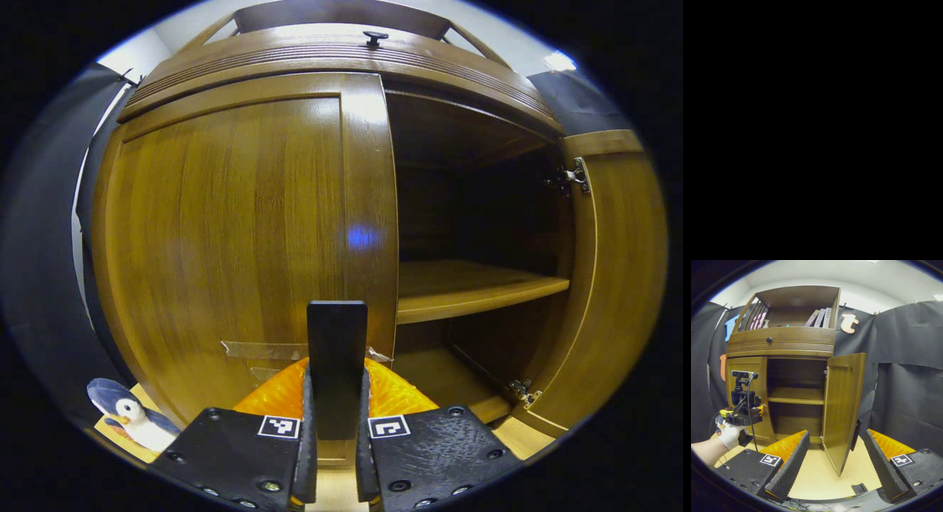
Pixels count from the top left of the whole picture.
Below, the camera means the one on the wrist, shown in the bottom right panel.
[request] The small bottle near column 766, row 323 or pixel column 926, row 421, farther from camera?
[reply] Probably the small bottle near column 766, row 323.
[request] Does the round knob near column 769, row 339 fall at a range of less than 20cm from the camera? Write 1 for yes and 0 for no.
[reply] 0
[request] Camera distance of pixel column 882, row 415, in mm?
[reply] I'd say 901mm.
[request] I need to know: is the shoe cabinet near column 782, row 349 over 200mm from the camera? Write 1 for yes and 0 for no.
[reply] 1
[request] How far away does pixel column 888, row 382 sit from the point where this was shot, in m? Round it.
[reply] Pixel column 888, row 382 sits about 0.85m away.
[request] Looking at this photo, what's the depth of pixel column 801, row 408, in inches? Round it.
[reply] Its depth is about 34in.
